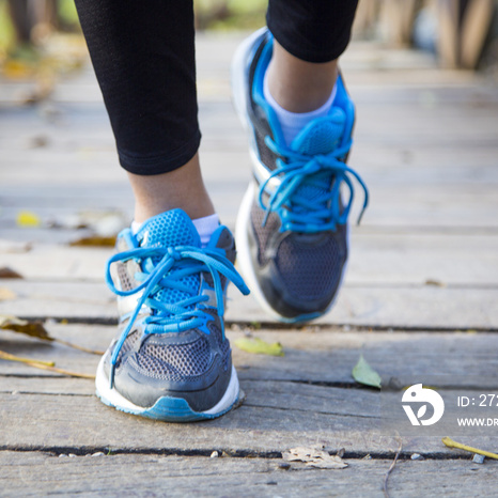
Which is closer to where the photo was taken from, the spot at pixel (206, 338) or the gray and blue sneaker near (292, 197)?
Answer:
the spot at pixel (206, 338)
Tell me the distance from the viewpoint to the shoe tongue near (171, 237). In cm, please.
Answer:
66.0 cm
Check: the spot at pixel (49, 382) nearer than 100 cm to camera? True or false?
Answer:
true
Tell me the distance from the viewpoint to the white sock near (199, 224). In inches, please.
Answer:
26.8 in
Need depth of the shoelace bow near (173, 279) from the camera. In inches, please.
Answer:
26.0 in
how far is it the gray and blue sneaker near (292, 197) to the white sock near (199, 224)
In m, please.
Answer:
0.109 m
